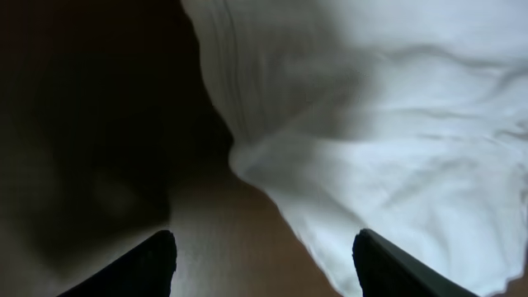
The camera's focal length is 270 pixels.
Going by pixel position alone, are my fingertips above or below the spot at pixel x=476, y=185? below
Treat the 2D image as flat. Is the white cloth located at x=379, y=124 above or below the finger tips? above
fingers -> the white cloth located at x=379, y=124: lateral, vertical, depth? right: 6 cm, then up: 2 cm, then forward: 6 cm
